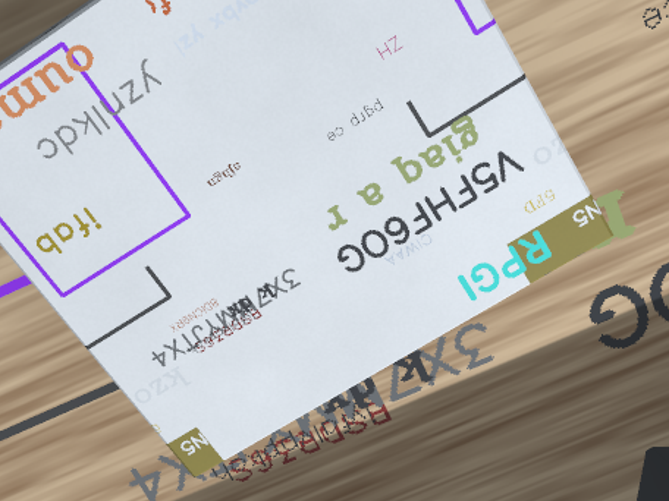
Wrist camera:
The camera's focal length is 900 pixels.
<question>What depth would a depth sensor at the camera report for the box located at 270,157? Tell me briefly.</question>
<answer>About 8.4 in.</answer>
<question>Which has the lower depth value, point 60,481 or point 257,394? Tell me briefly.</question>
<answer>Point 257,394 is closest.</answer>
<question>What's the distance from my viewpoint to point 295,100? Tell me briefly.</question>
<answer>Maybe 8.2 in.</answer>
<question>How far do you reckon point 107,243 is from the box located at 270,157? Tell me briefly.</question>
<answer>roughly 1.8 in</answer>
<question>Find the depth of point 336,407. Tell me briefly.</question>
<answer>About 10.9 in.</answer>
<question>Is point 627,21 further back in the scene than point 72,66? (yes/no)</question>
<answer>yes</answer>
<question>Can you measure point 295,100 to point 257,394? Tell me briefly.</question>
<answer>3.1 in</answer>
<question>How far off is point 60,481 from point 627,21? Tell me briefly.</question>
<answer>It's about 8.3 in.</answer>
